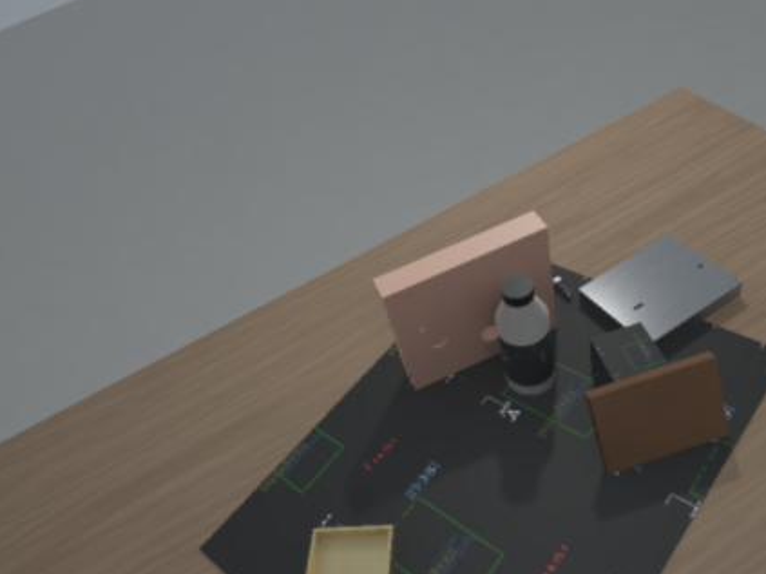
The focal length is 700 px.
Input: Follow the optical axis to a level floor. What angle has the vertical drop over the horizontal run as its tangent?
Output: about 43°
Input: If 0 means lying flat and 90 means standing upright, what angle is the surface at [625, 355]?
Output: about 0°
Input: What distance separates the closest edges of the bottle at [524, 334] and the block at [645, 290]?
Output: about 0.079 metres
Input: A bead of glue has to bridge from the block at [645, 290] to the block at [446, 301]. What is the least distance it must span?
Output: about 0.039 metres
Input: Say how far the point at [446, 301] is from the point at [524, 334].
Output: about 0.084 metres
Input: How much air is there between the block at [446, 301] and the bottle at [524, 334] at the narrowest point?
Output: about 0.018 metres
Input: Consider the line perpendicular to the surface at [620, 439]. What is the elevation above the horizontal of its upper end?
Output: about 28°
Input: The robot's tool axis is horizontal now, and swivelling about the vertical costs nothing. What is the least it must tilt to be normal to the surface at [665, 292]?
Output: about 90°
